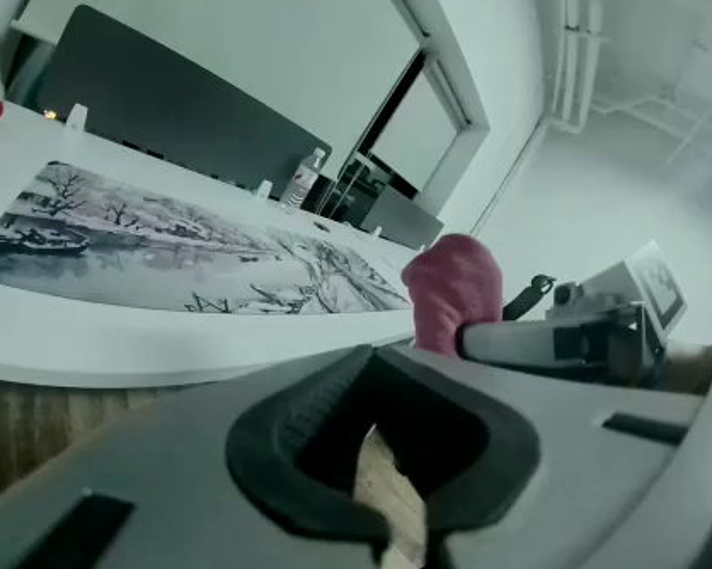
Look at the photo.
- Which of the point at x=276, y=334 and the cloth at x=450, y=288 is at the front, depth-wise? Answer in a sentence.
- When the point at x=276, y=334 and the cloth at x=450, y=288 are compared by distance to the camera, the closer is the cloth at x=450, y=288.
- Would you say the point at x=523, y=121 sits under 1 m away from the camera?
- No
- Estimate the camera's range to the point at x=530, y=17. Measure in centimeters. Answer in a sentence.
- Along the camera's viewing axis, the point at x=530, y=17 is 94.0 cm out.
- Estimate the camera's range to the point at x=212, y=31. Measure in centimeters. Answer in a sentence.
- The estimated depth of the point at x=212, y=31 from the camera is 45.7 cm.
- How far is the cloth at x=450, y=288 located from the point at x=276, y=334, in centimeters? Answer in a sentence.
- The cloth at x=450, y=288 and the point at x=276, y=334 are 25.2 cm apart.
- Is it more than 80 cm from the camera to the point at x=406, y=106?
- Yes
